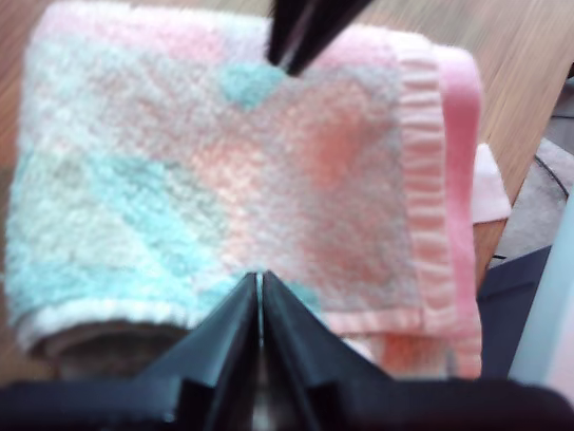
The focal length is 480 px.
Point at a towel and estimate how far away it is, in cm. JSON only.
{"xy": [180, 167], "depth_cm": 13.2}
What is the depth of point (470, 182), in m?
0.14
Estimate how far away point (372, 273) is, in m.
0.14
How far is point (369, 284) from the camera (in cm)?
13.4
